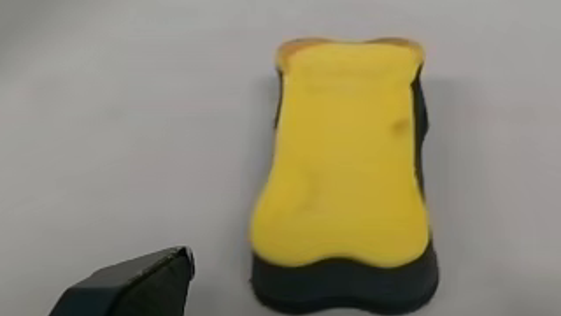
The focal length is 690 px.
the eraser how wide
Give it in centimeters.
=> Around 3.0 cm across.
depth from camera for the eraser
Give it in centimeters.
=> Looks like 13.7 cm.
